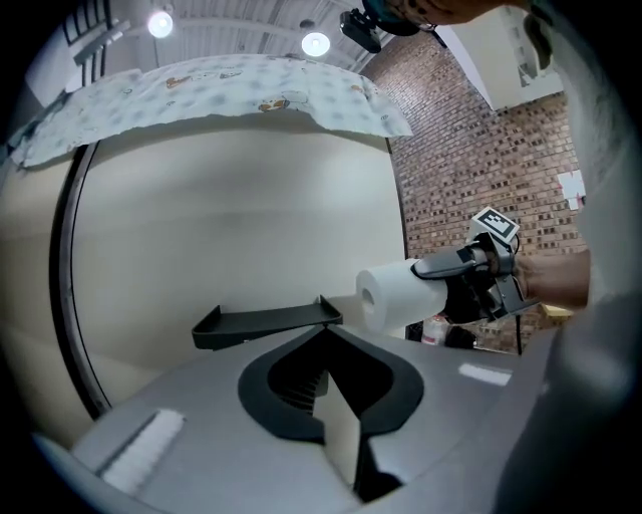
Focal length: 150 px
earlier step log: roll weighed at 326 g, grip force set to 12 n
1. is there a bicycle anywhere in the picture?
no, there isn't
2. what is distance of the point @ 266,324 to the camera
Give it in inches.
around 7.0 inches
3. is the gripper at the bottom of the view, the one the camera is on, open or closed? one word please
closed
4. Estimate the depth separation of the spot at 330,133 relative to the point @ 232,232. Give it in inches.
around 2.9 inches
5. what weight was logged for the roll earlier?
326 g
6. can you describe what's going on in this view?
a person's arm is reaching in from the right with a handheld gripper that's holding a white paper roll in front of a plain cream surface. a pale checked cloth with little cartoon figures hangs over the top of that surface, and there's a brick wall on the right. the black jaws and grey body of the camera's own gripper fill the bottom of the view.
